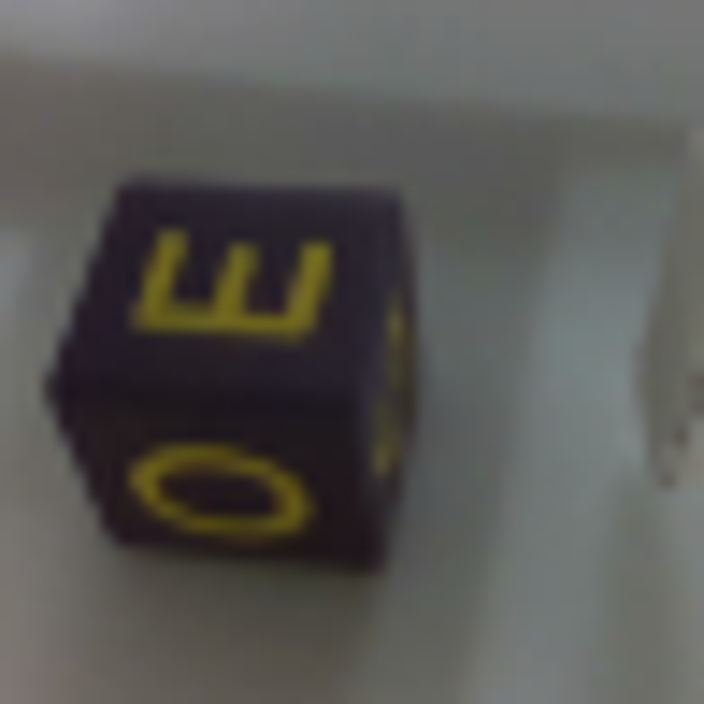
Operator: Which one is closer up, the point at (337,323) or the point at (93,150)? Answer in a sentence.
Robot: Of the point at (337,323) and the point at (93,150), the camera is closer to the point at (337,323).
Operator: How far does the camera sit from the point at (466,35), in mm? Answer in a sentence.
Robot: The point at (466,35) appears at a camera distance of 240 mm.
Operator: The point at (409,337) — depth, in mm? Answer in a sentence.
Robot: The distance from the camera to the point at (409,337) is 184 mm.
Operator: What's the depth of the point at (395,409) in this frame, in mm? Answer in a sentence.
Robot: The camera sees the point at (395,409) at a depth of 177 mm.
